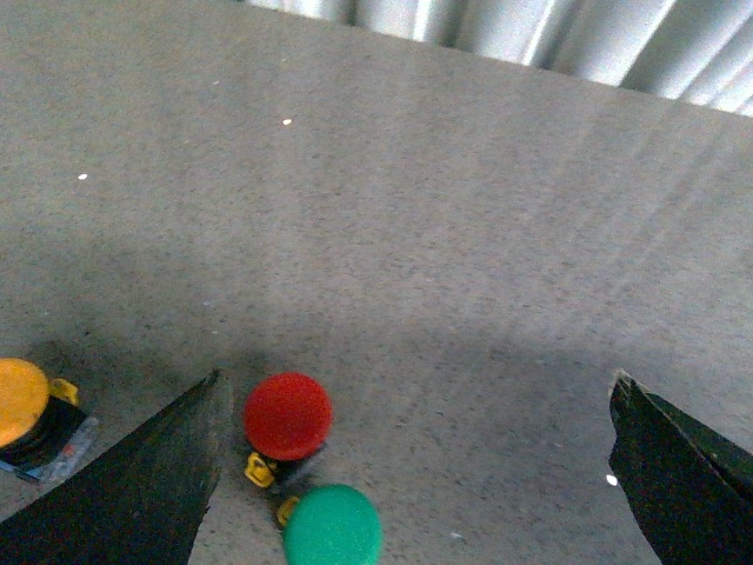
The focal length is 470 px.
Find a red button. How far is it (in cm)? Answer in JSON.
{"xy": [287, 414], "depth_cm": 19.6}
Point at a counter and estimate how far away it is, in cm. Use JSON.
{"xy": [472, 212], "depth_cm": 39.3}
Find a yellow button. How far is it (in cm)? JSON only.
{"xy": [22, 400], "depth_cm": 18.3}
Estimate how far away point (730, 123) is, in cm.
56.9
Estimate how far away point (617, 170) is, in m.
0.470
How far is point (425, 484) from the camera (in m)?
0.256
